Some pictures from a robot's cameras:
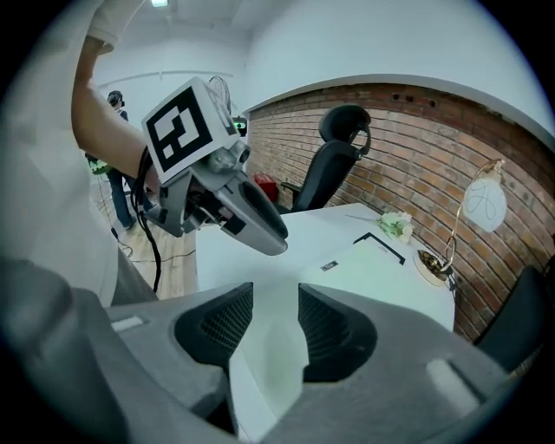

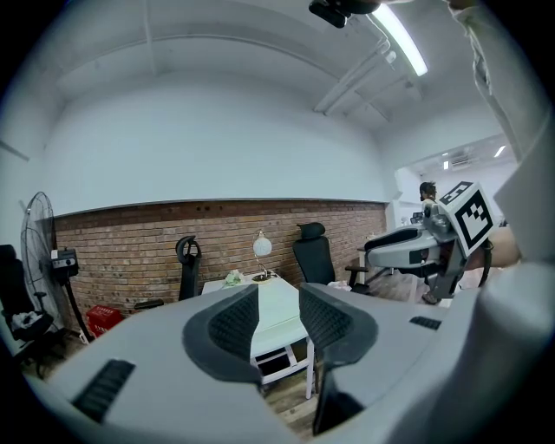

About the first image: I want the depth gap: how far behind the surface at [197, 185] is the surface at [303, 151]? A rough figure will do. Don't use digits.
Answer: Thirty-eight inches.
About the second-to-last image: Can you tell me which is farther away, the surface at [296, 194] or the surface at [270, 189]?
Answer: The surface at [270, 189].
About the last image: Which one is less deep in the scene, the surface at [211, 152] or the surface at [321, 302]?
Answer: The surface at [321, 302].
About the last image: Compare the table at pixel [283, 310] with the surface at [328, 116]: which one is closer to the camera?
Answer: The table at pixel [283, 310].
